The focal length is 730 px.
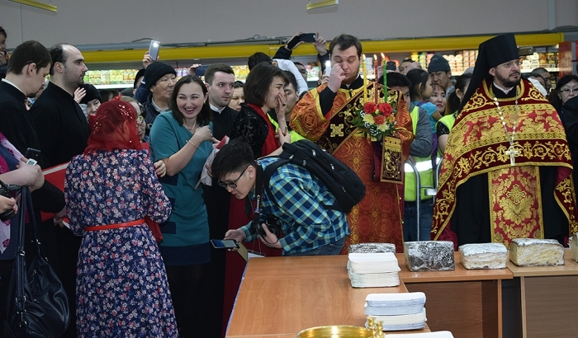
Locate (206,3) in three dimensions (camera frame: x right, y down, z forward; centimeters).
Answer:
(-126, -252, 1105)

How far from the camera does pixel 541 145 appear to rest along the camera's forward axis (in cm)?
425

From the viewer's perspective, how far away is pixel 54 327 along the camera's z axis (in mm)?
3207

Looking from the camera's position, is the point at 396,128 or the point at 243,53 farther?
the point at 243,53

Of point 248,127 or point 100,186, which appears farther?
point 248,127

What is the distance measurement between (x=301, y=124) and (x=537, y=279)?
5.75 ft

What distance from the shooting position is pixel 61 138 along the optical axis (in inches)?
164

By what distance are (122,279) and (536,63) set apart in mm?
7095

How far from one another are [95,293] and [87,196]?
49 centimetres

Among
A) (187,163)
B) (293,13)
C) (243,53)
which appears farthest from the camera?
(293,13)

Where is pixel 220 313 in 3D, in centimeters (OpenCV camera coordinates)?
(-45, 95, 478)

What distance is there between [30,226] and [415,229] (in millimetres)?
3055

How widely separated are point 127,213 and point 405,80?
9.41 ft

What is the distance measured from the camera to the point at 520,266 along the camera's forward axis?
336cm

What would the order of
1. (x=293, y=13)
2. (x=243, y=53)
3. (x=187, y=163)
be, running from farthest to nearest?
(x=293, y=13) > (x=243, y=53) > (x=187, y=163)

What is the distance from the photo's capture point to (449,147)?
446cm

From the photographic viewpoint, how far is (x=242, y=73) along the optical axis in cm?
884

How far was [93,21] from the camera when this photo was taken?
11.1 meters

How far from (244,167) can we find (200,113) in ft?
3.98

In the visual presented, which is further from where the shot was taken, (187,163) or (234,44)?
(234,44)

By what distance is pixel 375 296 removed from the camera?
2486 millimetres

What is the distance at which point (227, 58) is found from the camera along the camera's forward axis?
920cm

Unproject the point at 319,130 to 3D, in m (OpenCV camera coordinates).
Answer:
(0.19, -0.24, 4.45)
